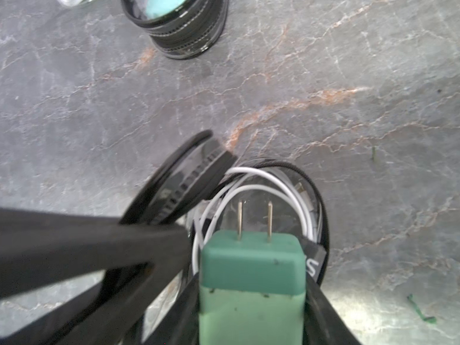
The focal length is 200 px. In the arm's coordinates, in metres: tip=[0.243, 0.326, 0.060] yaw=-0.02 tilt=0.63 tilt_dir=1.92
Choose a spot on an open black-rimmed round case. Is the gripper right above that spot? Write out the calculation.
Open black-rimmed round case: pixel (317, 214)
Going straight down, the gripper lands at: (250, 284)
Gap right in the image ≈ 0.034 m
Gap up in the image ≈ 0.029 m
Image right, in the arm's axes = (cos(yaw), sin(yaw)) = (cos(-0.02), sin(-0.02)) = (1.000, -0.020)
Image up, in the arm's axes = (-sin(yaw), cos(yaw)) = (0.020, 1.000)
Move = gap right × image right + gap up × image up = 0.034 × (1.000, -0.020) + 0.029 × (0.020, 1.000) = (0.035, 0.028) m
Target = tip + move = (0.243, 0.326) + (0.035, 0.028) = (0.278, 0.354) m
Distance to move = √(0.035² + 0.028²) = 0.045 m
Lined up (within 0.02 m)? 0.045 ≥ 0.02, so no
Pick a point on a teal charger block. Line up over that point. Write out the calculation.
Teal charger block: pixel (253, 275)
Going straight down, the gripper lands at: (250, 284)
Gap right in the image ≈ 0.007 m
Gap up in the image ≈ 0.013 m
Image right, in the arm's axes = (cos(yaw), sin(yaw)) = (cos(-0.02), sin(-0.02)) = (1.000, -0.020)
Image up, in the arm's axes = (-sin(yaw), cos(yaw)) = (0.020, 1.000)
Move = gap right × image right + gap up × image up = 0.007 × (1.000, -0.020) + 0.013 × (0.020, 1.000) = (0.007, 0.013) m
Target = tip + move = (0.243, 0.326) + (0.007, 0.013) = (0.250, 0.339) m
Distance to move = √(0.007² + 0.013²) = 0.015 m
Lined up already (within 0.02 m)? 0.015 < 0.02, so yes
